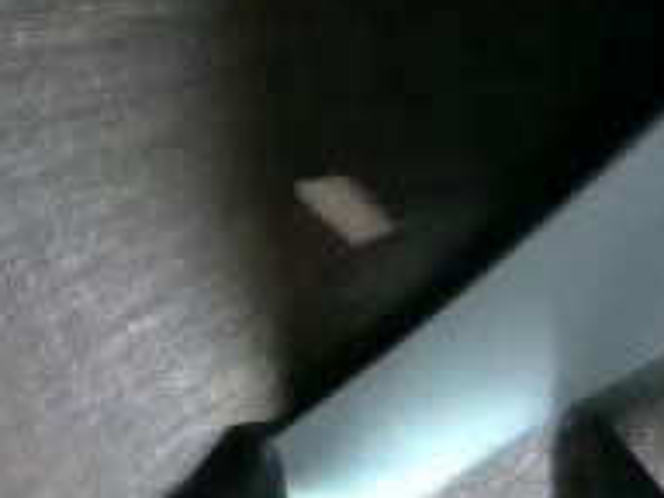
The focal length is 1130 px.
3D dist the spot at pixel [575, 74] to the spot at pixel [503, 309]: 2.2 centimeters
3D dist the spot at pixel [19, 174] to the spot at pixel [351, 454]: 3.7 centimeters
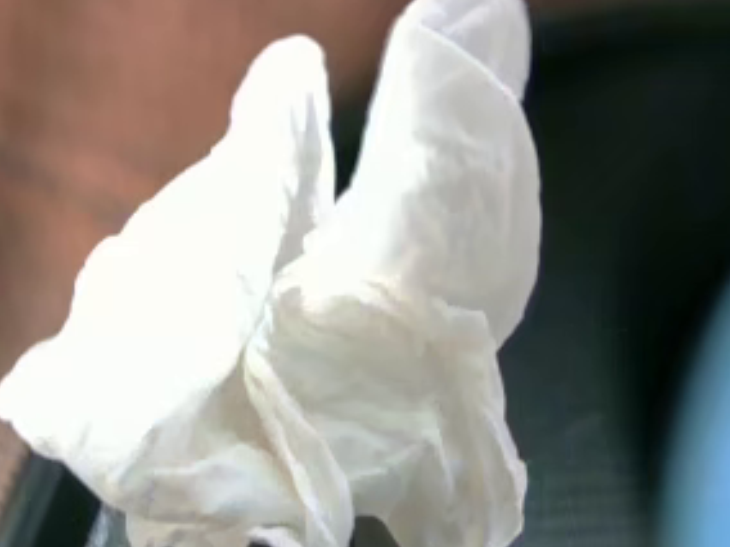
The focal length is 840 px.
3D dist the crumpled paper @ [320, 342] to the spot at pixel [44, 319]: 11.1 centimeters
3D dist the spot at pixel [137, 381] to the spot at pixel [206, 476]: 1.5 centimeters
